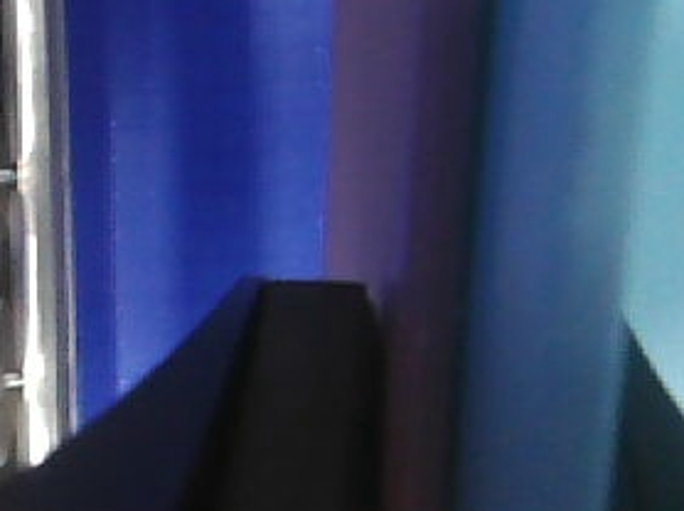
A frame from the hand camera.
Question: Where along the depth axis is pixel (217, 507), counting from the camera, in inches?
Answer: The camera is 3.3 inches from pixel (217, 507).

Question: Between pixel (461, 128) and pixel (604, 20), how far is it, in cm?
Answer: Around 1.6 centimetres, point to point.

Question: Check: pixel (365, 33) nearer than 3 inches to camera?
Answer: No

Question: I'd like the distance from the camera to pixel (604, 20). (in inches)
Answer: The depth is 2.9 inches.

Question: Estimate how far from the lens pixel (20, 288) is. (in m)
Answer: Approximately 0.232 metres.

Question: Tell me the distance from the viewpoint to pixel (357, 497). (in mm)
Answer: Depth: 87 millimetres.

